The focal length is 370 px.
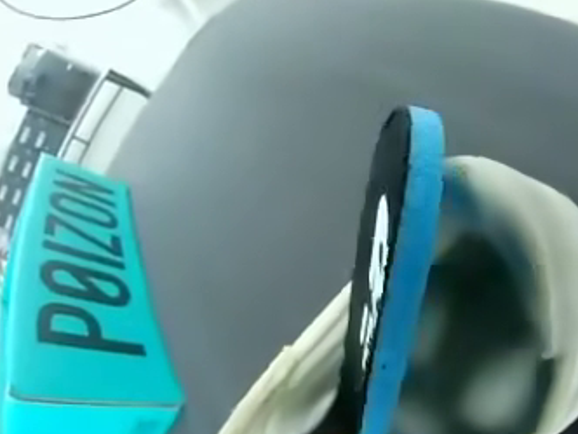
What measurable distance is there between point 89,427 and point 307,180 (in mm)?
253

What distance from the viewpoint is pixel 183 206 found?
386mm

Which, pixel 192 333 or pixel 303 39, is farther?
pixel 303 39

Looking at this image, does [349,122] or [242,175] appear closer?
[349,122]

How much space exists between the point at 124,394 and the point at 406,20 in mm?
381

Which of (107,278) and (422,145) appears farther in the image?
(107,278)

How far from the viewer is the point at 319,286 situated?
0.224 meters

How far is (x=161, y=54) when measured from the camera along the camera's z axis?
2546 millimetres

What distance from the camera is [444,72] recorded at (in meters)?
0.228

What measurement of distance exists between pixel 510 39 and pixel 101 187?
1.696 ft

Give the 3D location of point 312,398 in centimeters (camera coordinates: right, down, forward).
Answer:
(0.6, 6.2, 11.5)

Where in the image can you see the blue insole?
[396,227]

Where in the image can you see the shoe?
(554,309)

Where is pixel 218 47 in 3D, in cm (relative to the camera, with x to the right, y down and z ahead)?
(-12.2, -27.1, 53.7)

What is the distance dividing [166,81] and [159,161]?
25.3cm

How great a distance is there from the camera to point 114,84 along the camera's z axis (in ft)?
8.109

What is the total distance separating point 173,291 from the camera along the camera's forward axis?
13.45 inches

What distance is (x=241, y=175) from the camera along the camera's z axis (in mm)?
331

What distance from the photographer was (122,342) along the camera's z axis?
290mm
